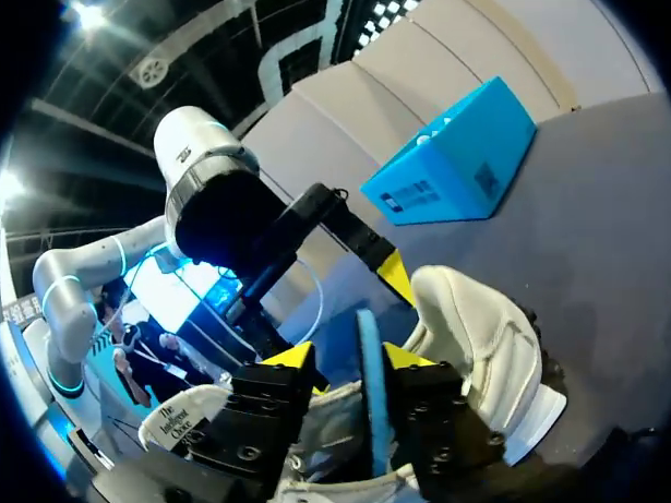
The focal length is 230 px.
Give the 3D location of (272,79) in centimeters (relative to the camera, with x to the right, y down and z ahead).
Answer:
(-159.8, -419.3, 428.2)

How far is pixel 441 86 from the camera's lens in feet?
5.12

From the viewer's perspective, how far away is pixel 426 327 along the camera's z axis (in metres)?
0.11

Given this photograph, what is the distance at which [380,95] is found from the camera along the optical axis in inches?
68.57

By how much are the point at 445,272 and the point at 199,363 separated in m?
2.78

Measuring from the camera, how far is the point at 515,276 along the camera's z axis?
0.568 feet

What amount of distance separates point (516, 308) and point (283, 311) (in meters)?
2.01

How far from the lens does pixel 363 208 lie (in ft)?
5.79

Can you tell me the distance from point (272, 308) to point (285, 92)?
5.31m

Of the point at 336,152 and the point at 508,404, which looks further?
the point at 336,152

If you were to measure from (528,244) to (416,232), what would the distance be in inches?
11.29

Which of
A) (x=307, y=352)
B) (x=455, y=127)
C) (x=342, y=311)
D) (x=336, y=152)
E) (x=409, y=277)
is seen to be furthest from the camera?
(x=336, y=152)

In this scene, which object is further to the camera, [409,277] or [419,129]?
[419,129]

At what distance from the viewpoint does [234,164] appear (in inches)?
4.84

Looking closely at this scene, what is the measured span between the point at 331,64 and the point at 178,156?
20.945ft

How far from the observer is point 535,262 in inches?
6.30

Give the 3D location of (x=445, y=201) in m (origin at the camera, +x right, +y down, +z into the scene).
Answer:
(0.176, -0.083, 0.335)

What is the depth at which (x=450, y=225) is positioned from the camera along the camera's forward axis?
363 millimetres

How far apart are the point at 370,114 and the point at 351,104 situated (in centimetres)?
17.9

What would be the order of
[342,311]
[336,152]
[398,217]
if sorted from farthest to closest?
[336,152] → [398,217] → [342,311]

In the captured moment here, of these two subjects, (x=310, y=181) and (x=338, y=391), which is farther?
(x=310, y=181)

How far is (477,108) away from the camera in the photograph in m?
0.26

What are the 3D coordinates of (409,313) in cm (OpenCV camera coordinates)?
(9.7, 8.1, 28.2)
